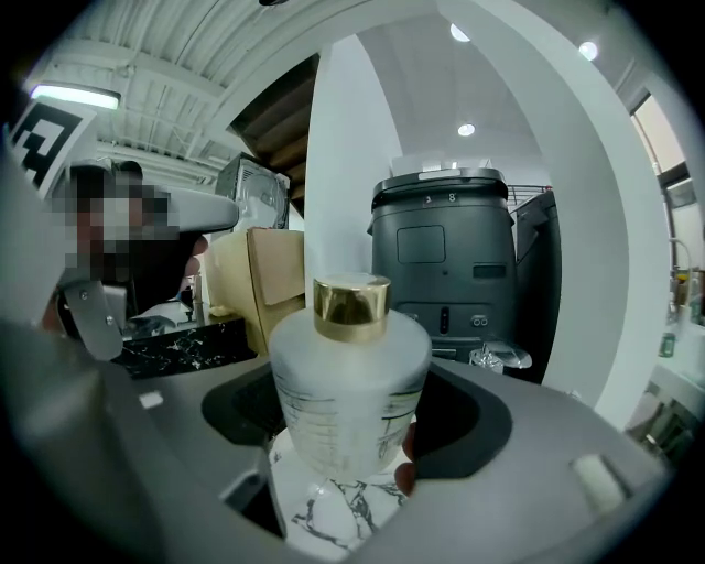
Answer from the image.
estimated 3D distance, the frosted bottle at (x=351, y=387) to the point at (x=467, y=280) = 56 cm.
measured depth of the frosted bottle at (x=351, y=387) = 5 cm.
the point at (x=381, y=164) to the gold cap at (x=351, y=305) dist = 162 cm.
